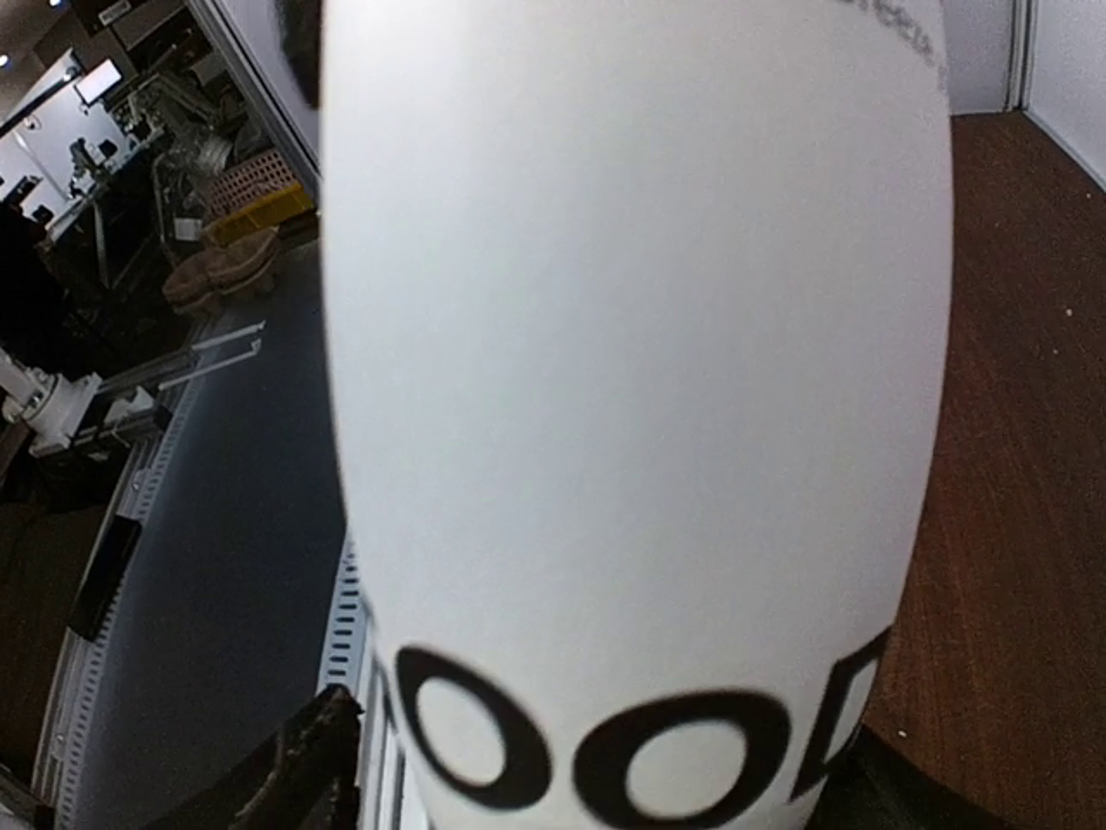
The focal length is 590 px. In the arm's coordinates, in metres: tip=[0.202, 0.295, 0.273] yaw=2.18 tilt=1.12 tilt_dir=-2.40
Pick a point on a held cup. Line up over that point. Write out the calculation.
Held cup: pixel (640, 381)
Going straight down, the gripper lands at: (571, 725)
Error right in the picture ≈ 0.025 m
Error up in the picture ≈ 0.012 m
Picture right, in the arm's axes = (cos(yaw), sin(yaw)) = (cos(2.18), sin(2.18)) = (-0.572, 0.820)
Picture up, in the arm's axes = (-sin(yaw), cos(yaw)) = (-0.820, -0.572)
Move = error right × picture right + error up × picture up = 0.025 × (-0.572, 0.820) + 0.012 × (-0.820, -0.572) = (-0.024, 0.014) m
Target = tip + move = (0.202, 0.295) + (-0.024, 0.014) = (0.178, 0.309) m
Length of the move = √((-0.024)² + 0.014²) = 0.028 m
Lined up to begin with (within 0.02 m)? 0.028 ≥ 0.02, so no
